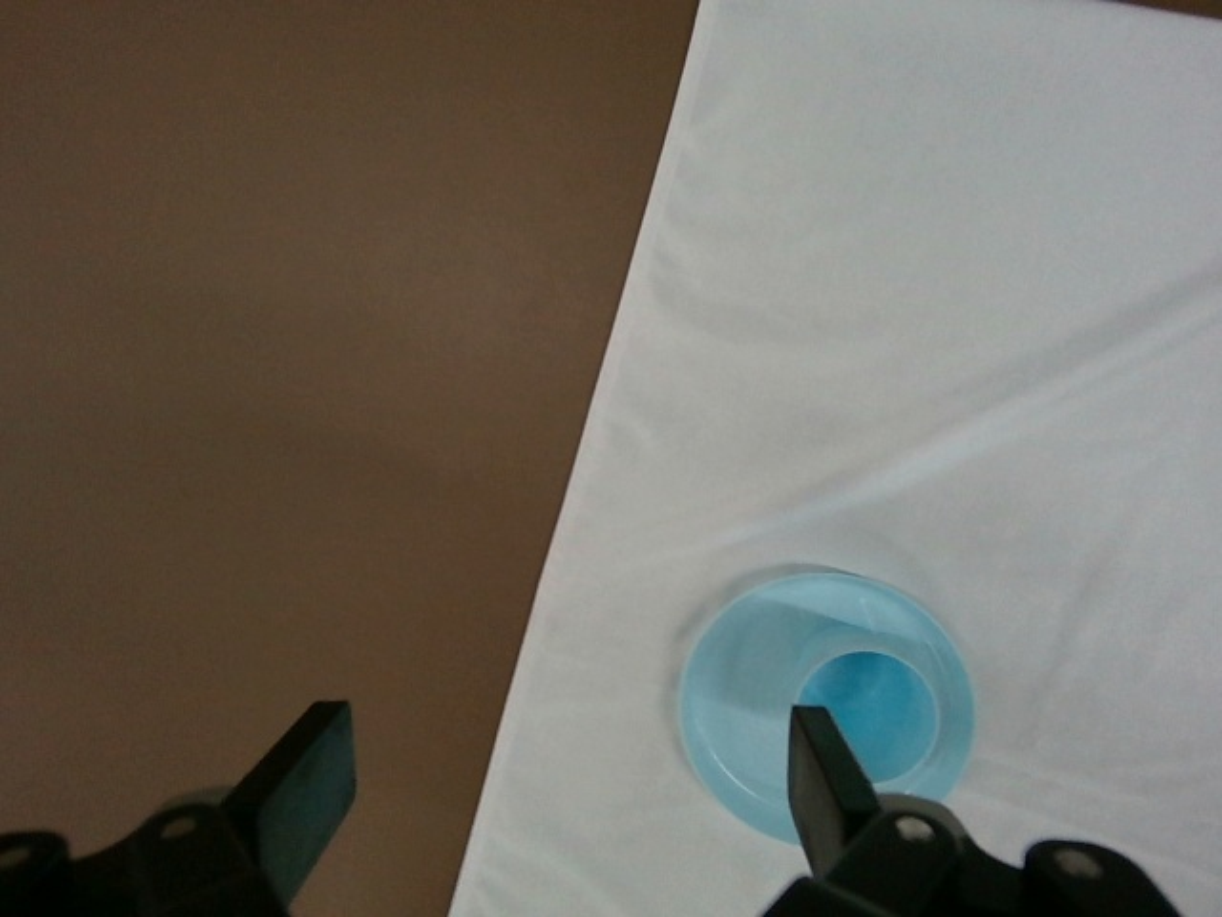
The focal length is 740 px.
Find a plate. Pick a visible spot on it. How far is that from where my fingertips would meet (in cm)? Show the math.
Where the fingertips would meet: pixel (570, 746), depth ~ 16.4 cm
Plate: pixel (736, 690), depth ~ 48.3 cm
Ahead = object depth - fingertip depth = 48.3 - 16.4 = 31.9 cm
Right of the fingertips ~ 8.8 cm
Down from the fingertips ~ 8.4 cm
Straight-line distance = sqrt(ahead**2 + right**2 + down**2) = sqrt(31.9**2 + 8.8**2 + 8.4**2) = 34.1 cm
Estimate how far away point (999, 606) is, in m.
0.457
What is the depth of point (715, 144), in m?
0.461
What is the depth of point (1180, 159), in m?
0.419
